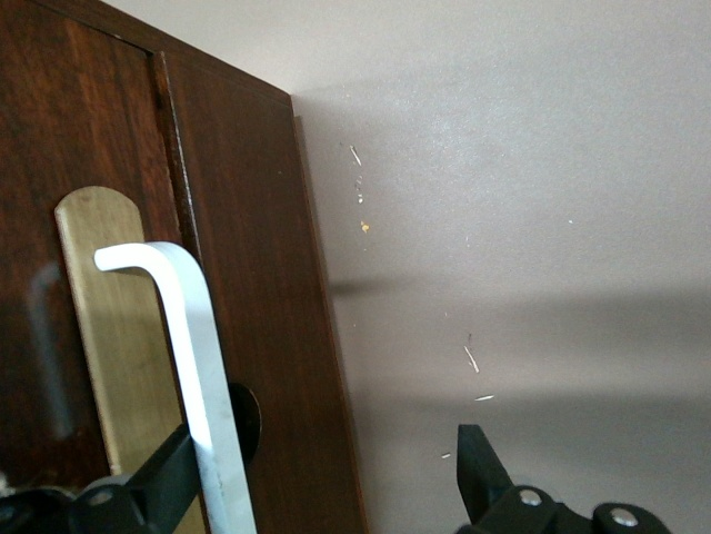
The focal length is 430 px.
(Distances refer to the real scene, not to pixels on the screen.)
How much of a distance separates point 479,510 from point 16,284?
0.140m

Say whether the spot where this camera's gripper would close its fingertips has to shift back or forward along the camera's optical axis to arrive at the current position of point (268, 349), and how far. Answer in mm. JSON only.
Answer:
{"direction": "forward", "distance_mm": 46}

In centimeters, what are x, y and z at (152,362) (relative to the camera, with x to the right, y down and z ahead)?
(-7.2, 3.1, 14.9)

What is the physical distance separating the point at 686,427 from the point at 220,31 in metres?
0.358

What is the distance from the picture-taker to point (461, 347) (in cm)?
25.2

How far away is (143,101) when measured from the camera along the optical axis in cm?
16.4

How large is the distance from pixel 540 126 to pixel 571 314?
3.94 inches

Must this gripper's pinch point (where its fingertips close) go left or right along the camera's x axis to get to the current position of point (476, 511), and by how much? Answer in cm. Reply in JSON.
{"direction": "right", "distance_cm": 4.3}

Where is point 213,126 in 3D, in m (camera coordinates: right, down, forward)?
(-0.067, -0.067, 0.196)

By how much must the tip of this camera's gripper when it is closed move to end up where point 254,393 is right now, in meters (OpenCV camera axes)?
(-0.037, -0.007, 0.032)

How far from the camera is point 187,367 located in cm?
12.7

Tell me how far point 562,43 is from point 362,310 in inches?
7.12

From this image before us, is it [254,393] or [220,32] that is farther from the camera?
[220,32]

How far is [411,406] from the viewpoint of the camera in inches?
10.59

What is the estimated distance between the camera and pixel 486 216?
238mm

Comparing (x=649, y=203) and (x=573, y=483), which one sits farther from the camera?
(x=573, y=483)

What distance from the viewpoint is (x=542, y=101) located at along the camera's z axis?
0.220 meters

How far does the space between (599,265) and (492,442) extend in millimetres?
118

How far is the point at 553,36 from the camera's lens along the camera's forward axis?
0.704ft

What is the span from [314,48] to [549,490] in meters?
0.295

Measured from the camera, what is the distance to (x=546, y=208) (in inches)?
8.90

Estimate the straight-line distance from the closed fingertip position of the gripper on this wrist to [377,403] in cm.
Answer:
11.7

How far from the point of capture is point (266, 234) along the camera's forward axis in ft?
0.732

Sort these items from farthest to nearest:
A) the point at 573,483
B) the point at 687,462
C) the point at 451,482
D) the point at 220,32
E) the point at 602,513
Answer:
1. the point at 220,32
2. the point at 451,482
3. the point at 573,483
4. the point at 687,462
5. the point at 602,513

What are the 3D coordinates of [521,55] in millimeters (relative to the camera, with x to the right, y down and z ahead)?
(84, -112, 221)

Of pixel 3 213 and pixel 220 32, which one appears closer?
pixel 3 213

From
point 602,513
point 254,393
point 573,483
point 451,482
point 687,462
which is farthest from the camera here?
point 451,482
